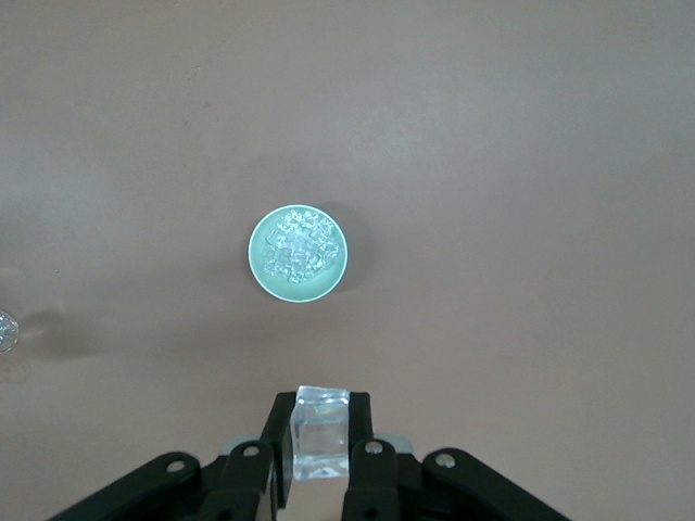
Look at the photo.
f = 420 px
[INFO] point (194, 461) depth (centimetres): 11.2
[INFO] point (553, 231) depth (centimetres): 61.9
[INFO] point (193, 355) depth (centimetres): 65.0
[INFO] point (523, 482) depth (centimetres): 69.7
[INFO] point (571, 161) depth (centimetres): 60.1
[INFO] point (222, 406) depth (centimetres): 66.6
